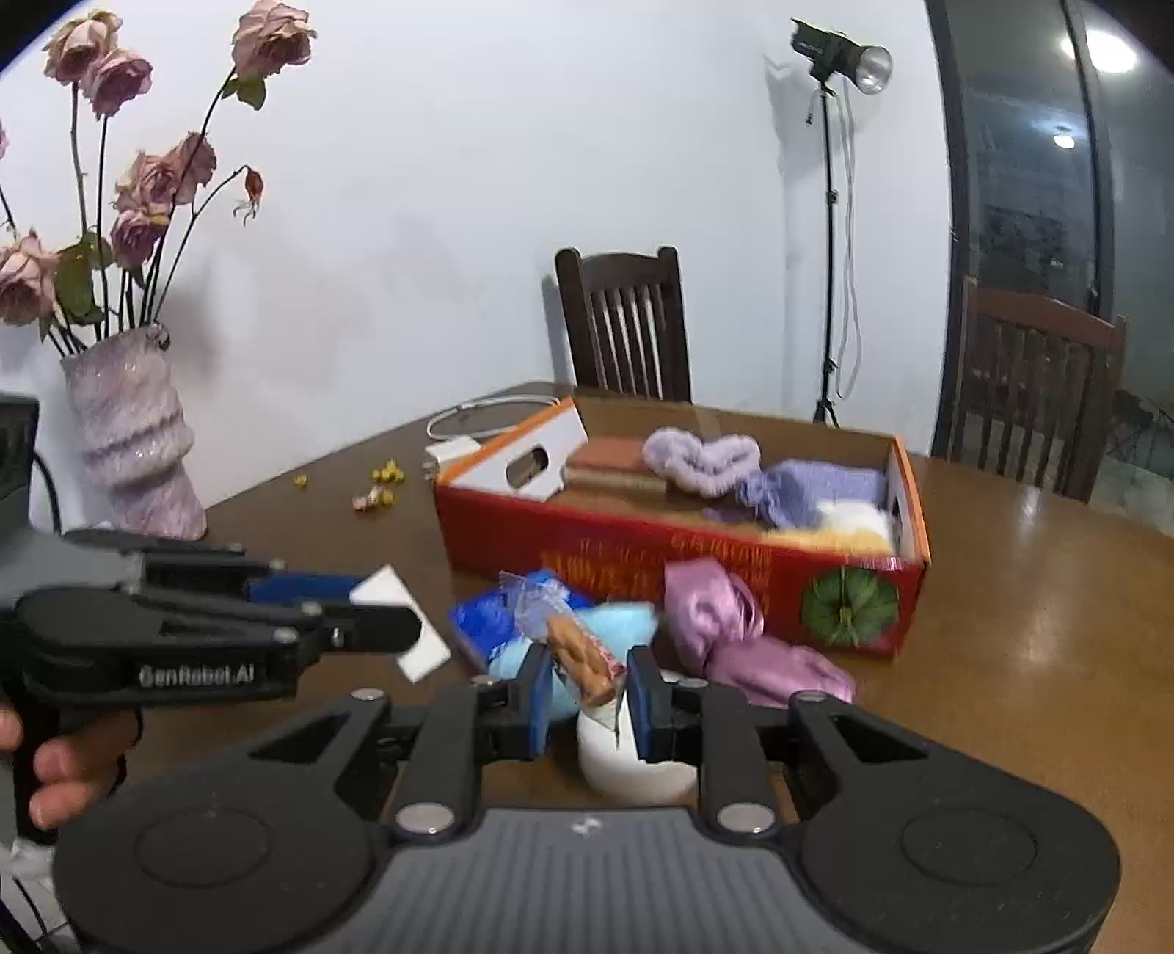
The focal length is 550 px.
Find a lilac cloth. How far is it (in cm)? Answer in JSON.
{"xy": [711, 468], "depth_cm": 44.5}
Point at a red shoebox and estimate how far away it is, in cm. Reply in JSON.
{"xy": [507, 511], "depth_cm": 35.6}
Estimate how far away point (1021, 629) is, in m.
0.290
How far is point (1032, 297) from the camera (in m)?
0.777
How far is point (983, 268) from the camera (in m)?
1.339
